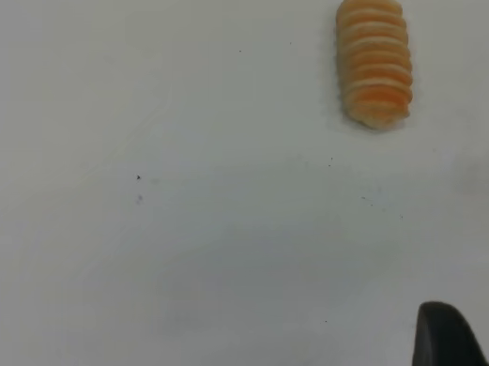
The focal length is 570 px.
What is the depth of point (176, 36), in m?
0.566
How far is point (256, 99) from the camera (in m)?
0.530
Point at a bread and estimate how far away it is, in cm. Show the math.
Position in the image: (373, 53)
Edges: (338, 61), (409, 55)
Size in the image = √((409 − 338)² + (61 − 55)²) = 71 px
Real size ≈ 6.3 cm
Distance from the camera = focal length × real size ÷ size in the image = 570 × 6.3 ÷ 71 = 50.6 cm
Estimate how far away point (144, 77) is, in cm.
54.2
